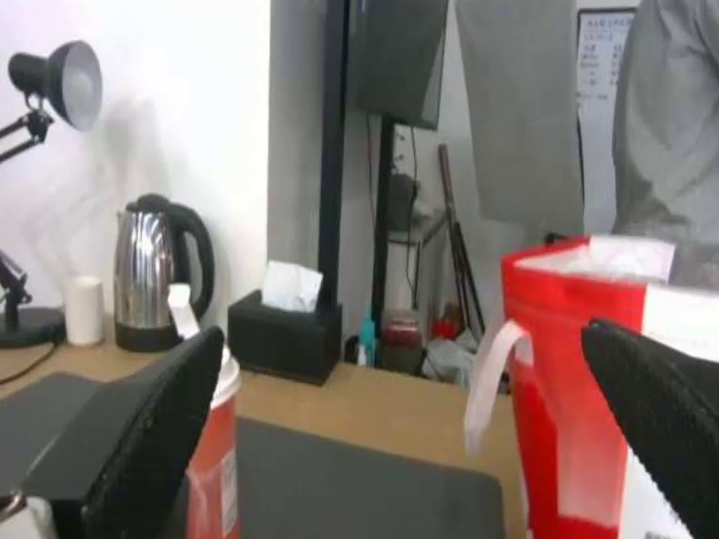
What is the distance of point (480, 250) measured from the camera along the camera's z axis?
3355mm

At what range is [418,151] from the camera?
3.135 meters

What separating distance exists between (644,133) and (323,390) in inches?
33.22

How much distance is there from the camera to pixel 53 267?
1.167 m

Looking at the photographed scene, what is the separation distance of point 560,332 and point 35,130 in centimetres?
95.9

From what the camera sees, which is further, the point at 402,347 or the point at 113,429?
the point at 402,347

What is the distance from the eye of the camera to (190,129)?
38.85 inches

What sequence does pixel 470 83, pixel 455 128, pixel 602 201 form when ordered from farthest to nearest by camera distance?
1. pixel 455 128
2. pixel 602 201
3. pixel 470 83

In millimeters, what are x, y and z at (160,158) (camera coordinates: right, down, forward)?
(-451, -189, 1020)

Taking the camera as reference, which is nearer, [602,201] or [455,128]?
[602,201]

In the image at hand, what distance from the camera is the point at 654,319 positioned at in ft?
0.972

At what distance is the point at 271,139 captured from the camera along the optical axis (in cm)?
95.1

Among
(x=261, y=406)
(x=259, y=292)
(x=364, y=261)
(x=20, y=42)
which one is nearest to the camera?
(x=261, y=406)

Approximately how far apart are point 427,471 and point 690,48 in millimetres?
872

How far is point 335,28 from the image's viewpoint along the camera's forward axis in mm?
976

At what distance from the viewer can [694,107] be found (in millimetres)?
937

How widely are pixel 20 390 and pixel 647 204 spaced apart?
4.239 feet

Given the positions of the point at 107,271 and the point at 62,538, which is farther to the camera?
the point at 107,271

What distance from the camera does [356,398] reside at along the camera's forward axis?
83.9 centimetres

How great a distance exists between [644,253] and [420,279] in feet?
5.917

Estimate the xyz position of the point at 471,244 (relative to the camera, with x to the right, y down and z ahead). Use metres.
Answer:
(0.847, -0.140, 3.354)

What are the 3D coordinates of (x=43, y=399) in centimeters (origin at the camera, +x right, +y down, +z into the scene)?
(-52.4, 16.2, 73.5)

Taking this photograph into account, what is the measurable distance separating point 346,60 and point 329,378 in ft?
1.714
